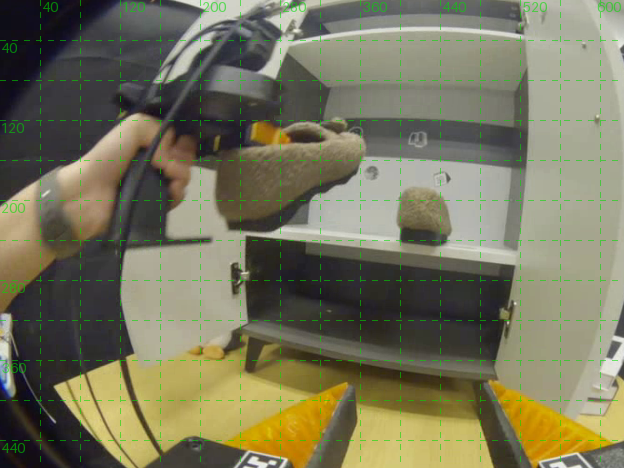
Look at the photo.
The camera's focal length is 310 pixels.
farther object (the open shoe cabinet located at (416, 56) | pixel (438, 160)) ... Pixel (438, 160).
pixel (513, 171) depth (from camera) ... 52.9 centimeters.
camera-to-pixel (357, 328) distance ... 50.6 centimeters.
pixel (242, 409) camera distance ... 40.9 centimeters.
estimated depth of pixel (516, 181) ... 48.7 centimeters.
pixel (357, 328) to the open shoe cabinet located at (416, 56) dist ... 64.6 centimeters.
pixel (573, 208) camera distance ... 17.6 centimeters.
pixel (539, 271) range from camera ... 23.5 centimeters.
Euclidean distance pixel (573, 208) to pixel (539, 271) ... 9.5 centimeters.
